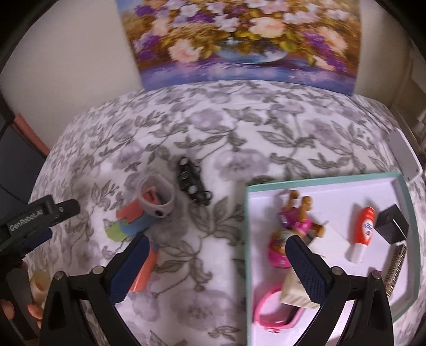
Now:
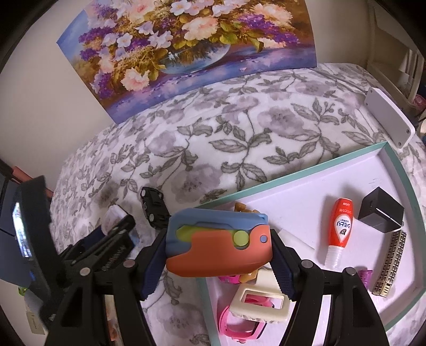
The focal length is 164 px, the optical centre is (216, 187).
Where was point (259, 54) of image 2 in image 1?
[309, 69]
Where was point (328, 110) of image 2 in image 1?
[359, 135]
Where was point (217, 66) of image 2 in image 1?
[269, 66]
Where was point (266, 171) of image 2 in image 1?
[310, 171]
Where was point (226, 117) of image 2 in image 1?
[276, 113]
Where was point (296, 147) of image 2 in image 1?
[334, 158]
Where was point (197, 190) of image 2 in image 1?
[244, 172]
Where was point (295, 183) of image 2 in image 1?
[335, 186]
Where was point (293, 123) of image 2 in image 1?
[332, 137]
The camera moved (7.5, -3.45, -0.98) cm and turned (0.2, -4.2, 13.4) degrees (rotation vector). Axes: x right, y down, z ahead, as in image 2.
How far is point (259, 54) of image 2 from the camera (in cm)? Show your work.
Match in image 1: (309, 69)
Lens distortion: too large to triangulate
Depth by eye ≈ 26.4 cm
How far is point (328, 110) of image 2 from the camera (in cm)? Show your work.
Match in image 1: (359, 135)
Lens distortion: too large to triangulate
Depth by eye ≈ 20.8 cm
